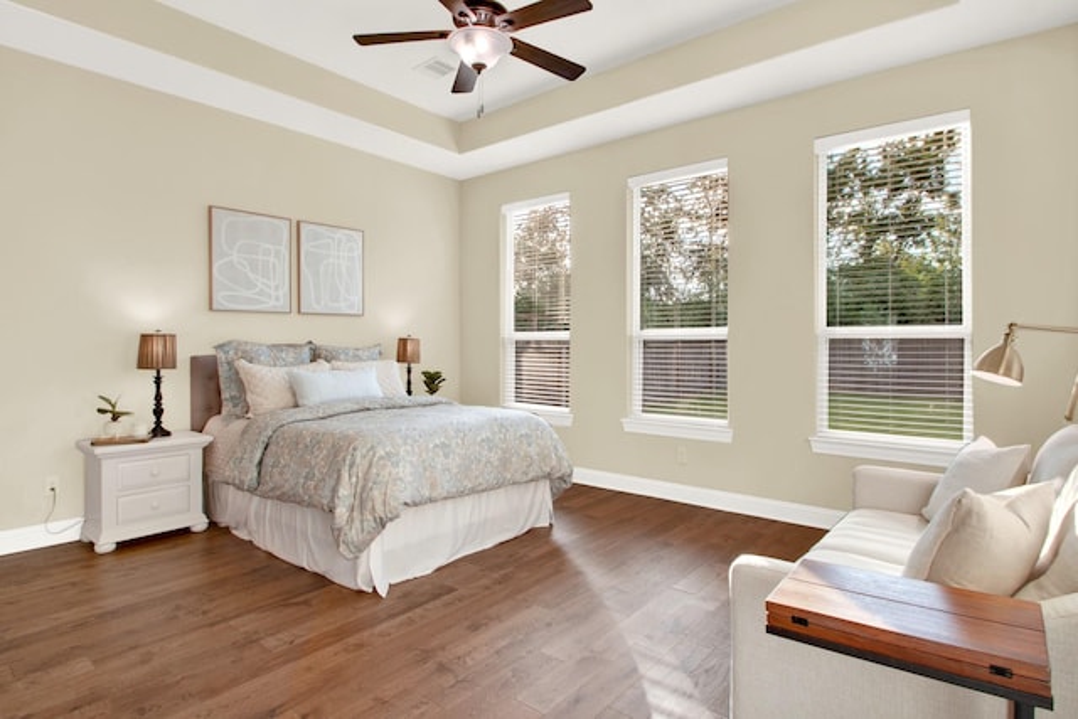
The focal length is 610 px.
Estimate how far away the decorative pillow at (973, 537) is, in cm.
138.3
